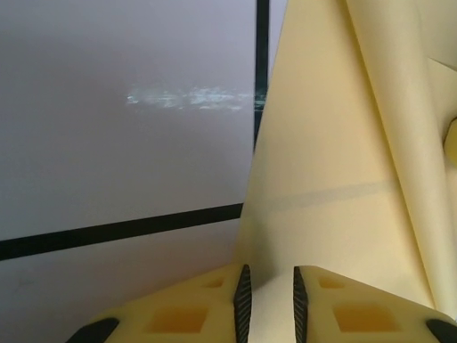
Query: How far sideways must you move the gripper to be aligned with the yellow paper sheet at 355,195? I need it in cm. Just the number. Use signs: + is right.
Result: +3
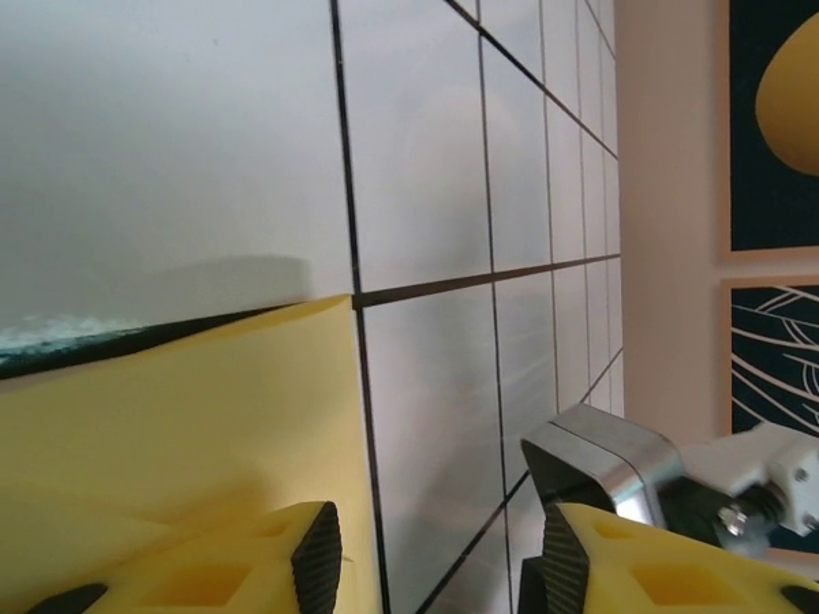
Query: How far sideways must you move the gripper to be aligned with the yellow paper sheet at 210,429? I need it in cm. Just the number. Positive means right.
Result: -4
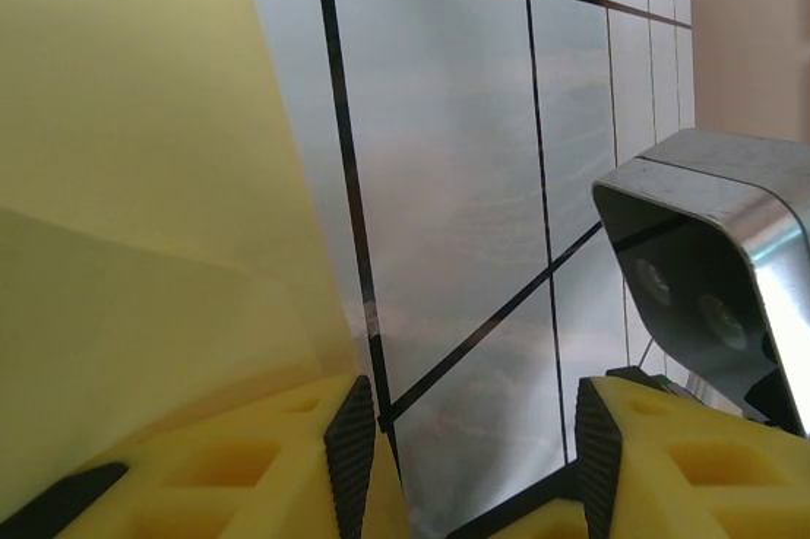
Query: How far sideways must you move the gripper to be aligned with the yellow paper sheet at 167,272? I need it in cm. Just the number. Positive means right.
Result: -4
